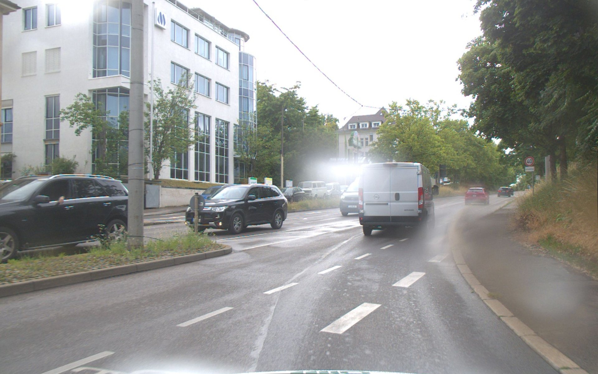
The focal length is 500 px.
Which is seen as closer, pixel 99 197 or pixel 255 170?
pixel 99 197

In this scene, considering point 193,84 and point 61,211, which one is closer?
point 61,211

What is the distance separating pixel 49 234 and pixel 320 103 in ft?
201

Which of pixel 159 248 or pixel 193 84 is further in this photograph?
pixel 193 84

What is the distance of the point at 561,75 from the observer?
11956 millimetres

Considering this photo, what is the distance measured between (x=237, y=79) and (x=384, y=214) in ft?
133

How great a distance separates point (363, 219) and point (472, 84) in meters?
13.1

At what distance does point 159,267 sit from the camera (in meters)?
9.59

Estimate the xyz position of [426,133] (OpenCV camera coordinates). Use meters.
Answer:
(13.65, -5.32, 56.02)

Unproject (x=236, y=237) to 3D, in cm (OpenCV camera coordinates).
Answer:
(-204, 156, 1530)

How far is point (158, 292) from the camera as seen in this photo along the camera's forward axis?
7399 mm

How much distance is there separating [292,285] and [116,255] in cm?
360

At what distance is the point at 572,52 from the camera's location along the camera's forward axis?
11.4 m

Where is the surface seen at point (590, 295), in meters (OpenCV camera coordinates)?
(3.89, 1.44, 6.83)

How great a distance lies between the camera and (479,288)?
305 inches

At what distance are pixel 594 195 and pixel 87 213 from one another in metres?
11.4

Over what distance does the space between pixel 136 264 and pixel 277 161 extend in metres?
43.4

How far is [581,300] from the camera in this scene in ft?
21.4

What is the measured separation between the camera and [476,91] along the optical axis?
23.6 metres

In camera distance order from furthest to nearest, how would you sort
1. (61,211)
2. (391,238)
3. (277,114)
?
1. (277,114)
2. (391,238)
3. (61,211)

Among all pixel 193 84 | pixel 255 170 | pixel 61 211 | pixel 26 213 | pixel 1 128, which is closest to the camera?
pixel 26 213

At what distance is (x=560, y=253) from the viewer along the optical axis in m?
10.3

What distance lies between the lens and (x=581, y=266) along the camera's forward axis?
9.07 m
